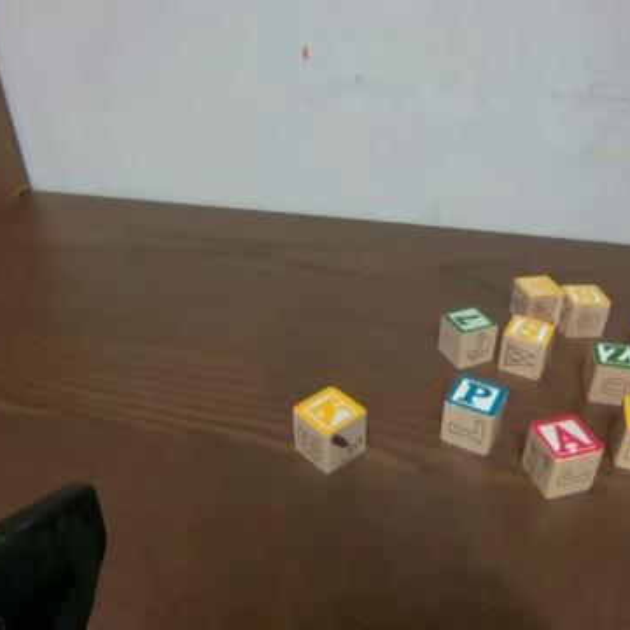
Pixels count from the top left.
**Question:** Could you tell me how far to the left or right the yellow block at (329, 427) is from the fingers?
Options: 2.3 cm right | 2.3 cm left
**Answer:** 2.3 cm left

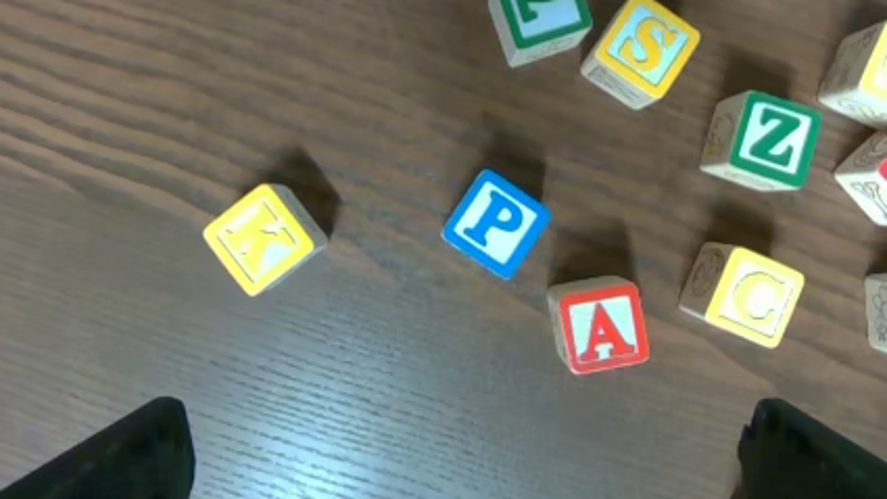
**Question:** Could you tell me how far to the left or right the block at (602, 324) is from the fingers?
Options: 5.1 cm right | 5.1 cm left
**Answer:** 5.1 cm right

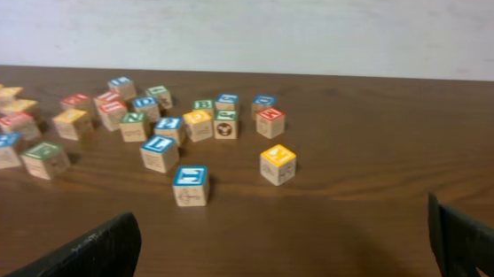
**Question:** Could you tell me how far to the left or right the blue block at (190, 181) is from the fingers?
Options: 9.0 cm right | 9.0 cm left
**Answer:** 9.0 cm left

